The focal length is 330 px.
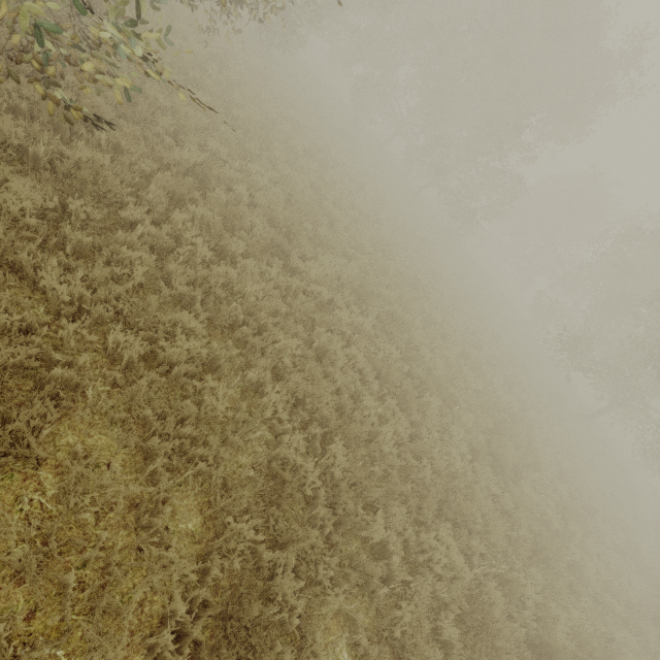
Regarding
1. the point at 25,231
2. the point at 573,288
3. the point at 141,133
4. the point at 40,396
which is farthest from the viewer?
the point at 573,288

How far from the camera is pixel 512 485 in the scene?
30.4 ft

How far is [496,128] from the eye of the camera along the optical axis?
784 inches

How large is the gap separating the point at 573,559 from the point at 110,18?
1478 centimetres

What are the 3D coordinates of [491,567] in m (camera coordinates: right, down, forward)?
(3.09, 4.56, 6.32)

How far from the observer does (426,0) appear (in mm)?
22016

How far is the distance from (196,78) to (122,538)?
12.1 meters

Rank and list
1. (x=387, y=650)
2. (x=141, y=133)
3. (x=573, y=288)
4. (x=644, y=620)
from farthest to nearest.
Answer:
(x=573, y=288), (x=644, y=620), (x=141, y=133), (x=387, y=650)

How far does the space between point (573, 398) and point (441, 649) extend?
23458 mm

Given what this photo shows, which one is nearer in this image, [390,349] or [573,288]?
[390,349]

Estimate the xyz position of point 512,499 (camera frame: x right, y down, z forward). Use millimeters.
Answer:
(4611, 4297, 8359)

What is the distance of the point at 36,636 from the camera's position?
254 centimetres

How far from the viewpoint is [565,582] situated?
7.50m

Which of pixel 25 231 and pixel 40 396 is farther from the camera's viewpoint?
pixel 25 231

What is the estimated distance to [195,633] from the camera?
2930 mm

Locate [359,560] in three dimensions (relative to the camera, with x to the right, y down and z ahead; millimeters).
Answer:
(400, 3138, 4492)

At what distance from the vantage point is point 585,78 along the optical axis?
1816 cm

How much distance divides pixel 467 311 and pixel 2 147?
17.2m

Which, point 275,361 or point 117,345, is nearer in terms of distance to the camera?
point 117,345

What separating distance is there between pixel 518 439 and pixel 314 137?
1518 centimetres

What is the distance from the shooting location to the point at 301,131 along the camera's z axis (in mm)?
14336

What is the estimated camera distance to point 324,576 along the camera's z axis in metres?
4.11
